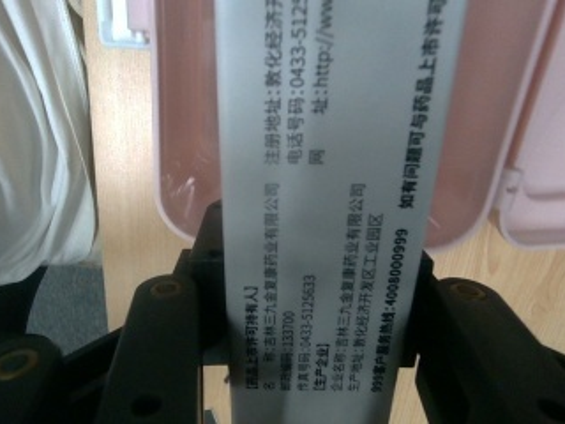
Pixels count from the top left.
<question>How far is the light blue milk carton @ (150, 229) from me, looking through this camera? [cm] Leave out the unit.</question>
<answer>no light blue milk carton in this image</answer>
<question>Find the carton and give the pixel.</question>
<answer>(323, 177)</answer>
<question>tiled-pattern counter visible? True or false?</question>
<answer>false</answer>
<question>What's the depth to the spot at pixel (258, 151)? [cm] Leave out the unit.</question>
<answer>6.1</answer>
